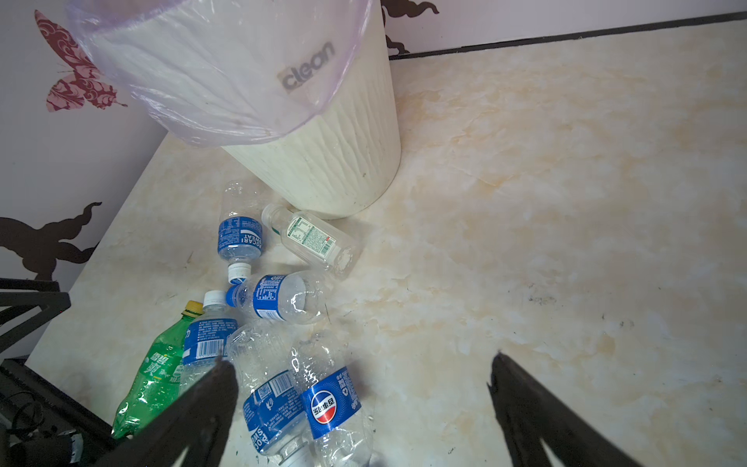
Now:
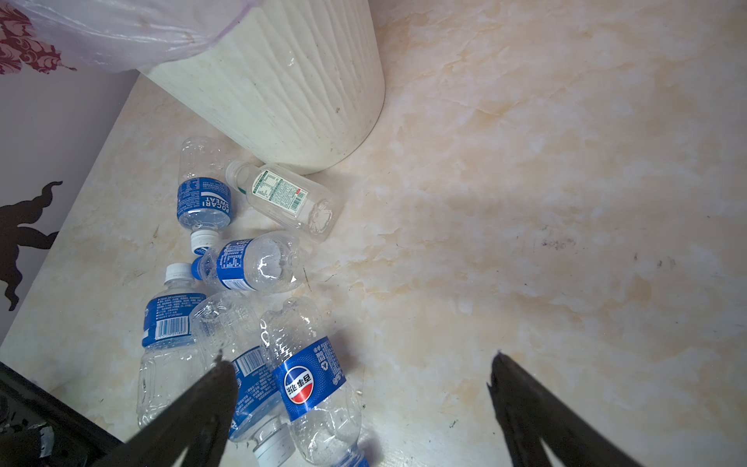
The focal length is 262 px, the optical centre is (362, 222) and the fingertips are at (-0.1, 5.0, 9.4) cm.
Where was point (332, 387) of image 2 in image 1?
[351, 411]
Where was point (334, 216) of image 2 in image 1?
[354, 259]
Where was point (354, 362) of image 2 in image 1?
[367, 390]
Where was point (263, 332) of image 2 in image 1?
[294, 359]
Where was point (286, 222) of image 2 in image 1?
[313, 261]
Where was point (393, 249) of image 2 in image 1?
[404, 292]
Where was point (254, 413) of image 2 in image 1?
[283, 430]
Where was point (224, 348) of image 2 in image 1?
[257, 370]
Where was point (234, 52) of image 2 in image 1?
[296, 140]
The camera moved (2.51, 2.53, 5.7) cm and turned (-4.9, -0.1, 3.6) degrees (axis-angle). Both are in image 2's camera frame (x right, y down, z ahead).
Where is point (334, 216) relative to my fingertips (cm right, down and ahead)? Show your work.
In image 1: (354, 259)
Lens distortion: small
Corrected for the turn = (354, 259) rotated by (4.9, 0.1, -3.6) degrees = (356, 237)
Parallax in x = 356 − 334 = 22 px
Pixels from centre = 356 − 362 = -6 px
Depth = (focal length × move right − pixels from centre × move ahead) / parallax = (262 × 2.51 − (-6) × 5.7) / 22 = (657.62 − (-34.2)) / 22 = 691.82 / 22 = 31.4 cm
Right of the camera = (x − centre x) × depth / focal length = (334 − 362) × 31.4 / 262 = -3.4 cm
Down from the camera = (y − centre y) × depth / focal length = (216 − 222) × 31.4 / 262 = -0.7 cm
From the fingertips = (right, down, depth) − fingertips = (-3.4, -0.7, 31.4) − (-0.1, 5.0, 9.4) = (-3.3, -5.7, 22.0) cm
Between the fingers? no
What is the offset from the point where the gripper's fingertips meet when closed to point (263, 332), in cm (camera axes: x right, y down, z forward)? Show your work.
In image 1: (294, 359)
Lens distortion: small
Corrected for the turn = (294, 359) rotated by (4.9, 0.1, -3.6) degrees = (305, 335)
Parallax in x = 305 − 263 = 42 px
Pixels from centre = 305 − 362 = -57 px
Depth = (focal length × move right − pixels from centre × move ahead) / parallax = (262 × 2.51 − (-57) × 5.7) / 42 = (657.62 − (-324.9)) / 42 = 982.52 / 42 = 23.4 cm
Right of the camera ≈ -8.8 cm
Down from the camera ≈ 9.3 cm
From the fingertips = (right, down, depth) − fingertips = (-8.8, 9.3, 23.4) − (-0.1, 5.0, 9.4) = (-8.7, 4.3, 14.0) cm
Between the fingers? no
